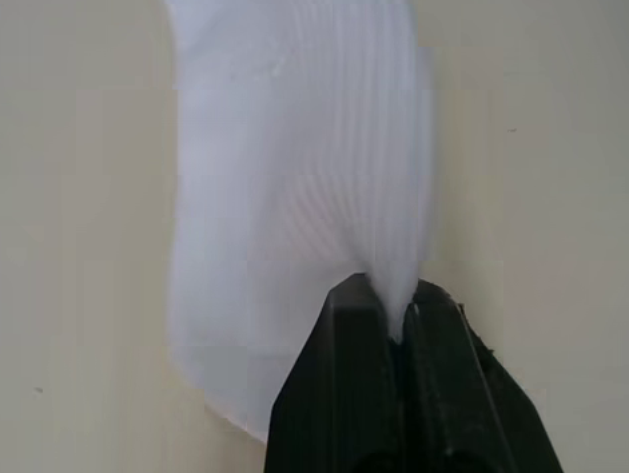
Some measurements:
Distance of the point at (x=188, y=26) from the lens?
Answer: 6.5in.
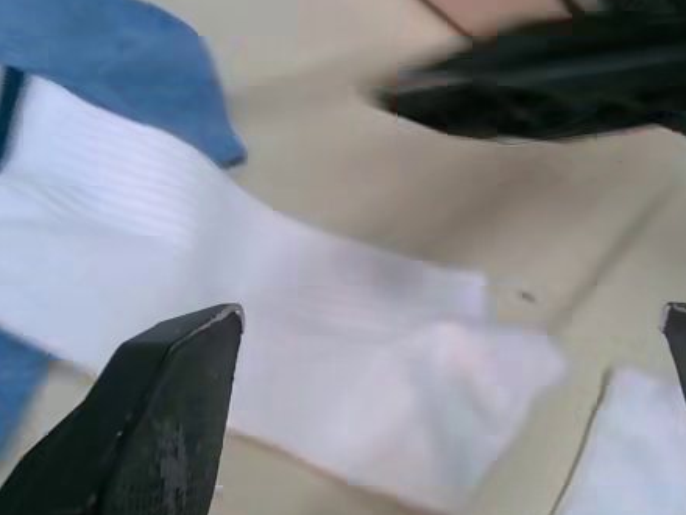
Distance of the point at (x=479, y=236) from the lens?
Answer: 10.1in.
